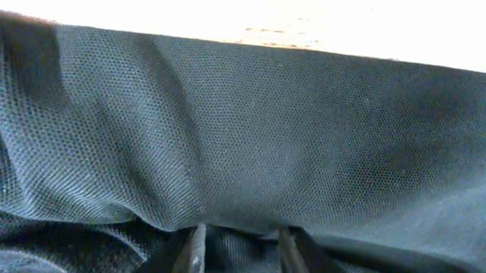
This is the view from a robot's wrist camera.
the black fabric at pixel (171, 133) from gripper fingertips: 5 cm
